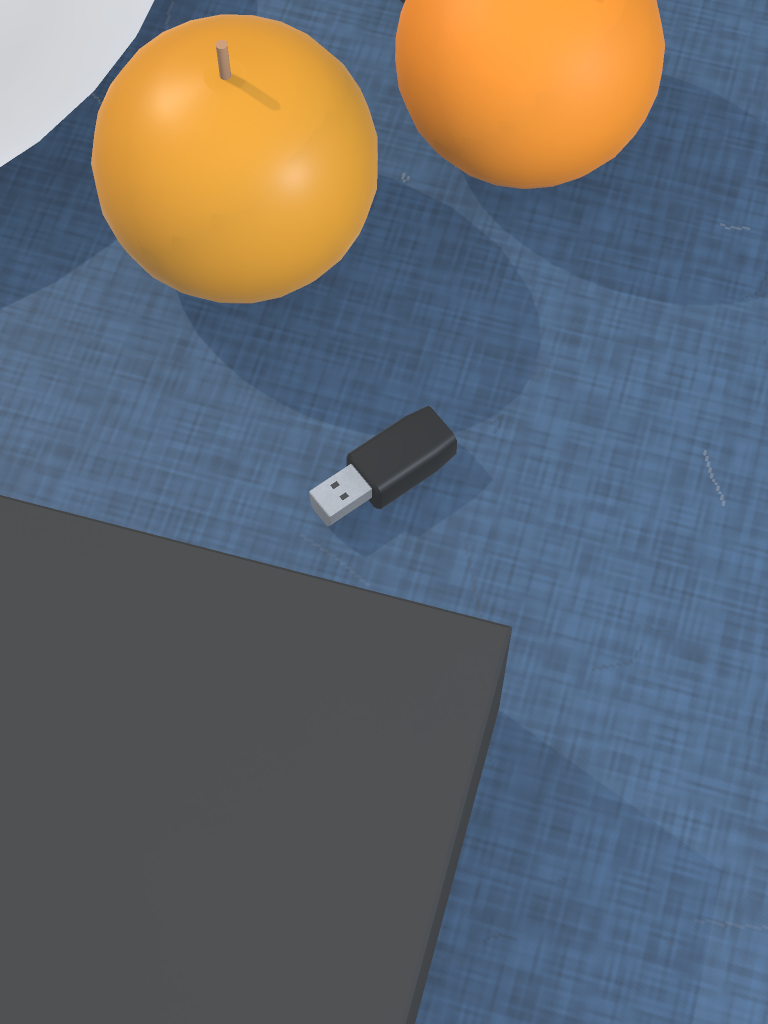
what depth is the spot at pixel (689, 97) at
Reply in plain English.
About 18.4 inches from the camera.
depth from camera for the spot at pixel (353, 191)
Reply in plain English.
Around 16.0 inches.
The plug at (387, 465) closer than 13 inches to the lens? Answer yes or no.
No.
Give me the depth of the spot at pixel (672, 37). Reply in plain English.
About 18.7 inches.
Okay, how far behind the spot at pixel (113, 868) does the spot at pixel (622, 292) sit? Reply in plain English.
About 4.4 inches further away.
